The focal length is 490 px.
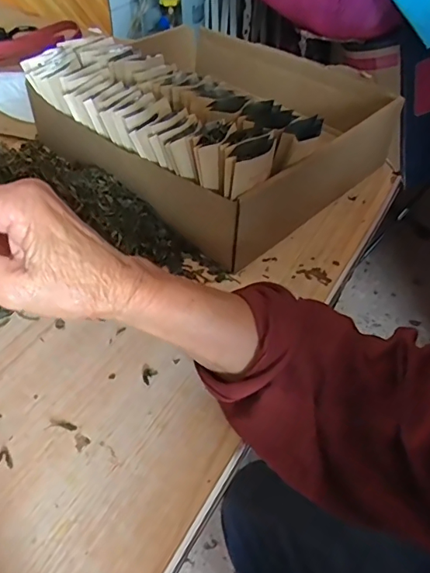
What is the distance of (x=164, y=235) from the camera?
454 mm

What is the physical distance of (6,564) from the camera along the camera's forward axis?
27.9 cm

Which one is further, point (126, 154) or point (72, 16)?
point (72, 16)

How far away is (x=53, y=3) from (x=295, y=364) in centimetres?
106.7

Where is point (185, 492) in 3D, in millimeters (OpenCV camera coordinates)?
(-18, 127, 311)

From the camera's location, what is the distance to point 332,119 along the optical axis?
2.061 feet

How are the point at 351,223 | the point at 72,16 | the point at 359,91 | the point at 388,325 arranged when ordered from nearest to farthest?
the point at 351,223, the point at 359,91, the point at 72,16, the point at 388,325

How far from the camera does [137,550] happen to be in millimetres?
288

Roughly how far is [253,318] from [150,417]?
0.102 metres

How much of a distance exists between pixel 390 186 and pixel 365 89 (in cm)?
11.5

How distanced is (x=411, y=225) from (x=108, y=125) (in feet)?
4.176

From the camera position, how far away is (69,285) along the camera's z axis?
0.262 m

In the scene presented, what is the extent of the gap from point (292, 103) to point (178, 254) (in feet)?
1.059

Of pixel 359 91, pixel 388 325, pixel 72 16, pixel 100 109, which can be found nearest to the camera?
pixel 100 109

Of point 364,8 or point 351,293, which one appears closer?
point 364,8

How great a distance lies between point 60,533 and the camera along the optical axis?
29.0 centimetres

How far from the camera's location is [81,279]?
0.264 metres

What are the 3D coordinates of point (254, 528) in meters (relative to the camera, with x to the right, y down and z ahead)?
(0.041, 0.259, 0.544)

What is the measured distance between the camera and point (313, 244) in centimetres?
46.5

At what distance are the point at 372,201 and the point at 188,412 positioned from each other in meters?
0.315

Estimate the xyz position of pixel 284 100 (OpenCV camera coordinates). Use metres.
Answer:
(0.094, -0.252, 0.651)

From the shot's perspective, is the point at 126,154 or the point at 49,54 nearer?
the point at 126,154

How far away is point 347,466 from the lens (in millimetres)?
316
